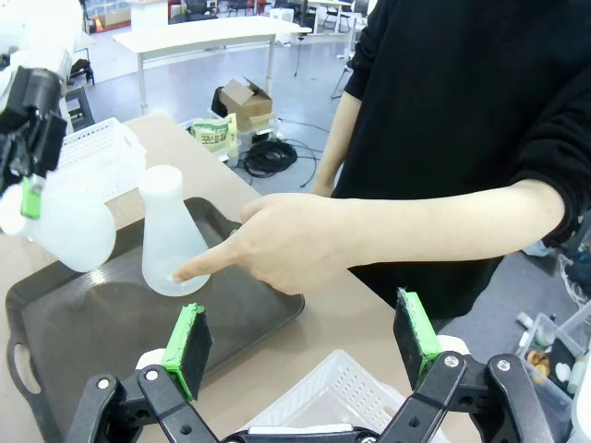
Operator: What distance is there between the point at (426, 73) and the standing flask located at (169, 245)? A rough figure will do. Reply in plain English.
Robot: About 39cm, straight-line.
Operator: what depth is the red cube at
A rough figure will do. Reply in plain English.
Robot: I don't see the red cube anywhere in the frame.
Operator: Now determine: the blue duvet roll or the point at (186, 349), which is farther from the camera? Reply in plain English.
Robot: I don't see a blue duvet roll.
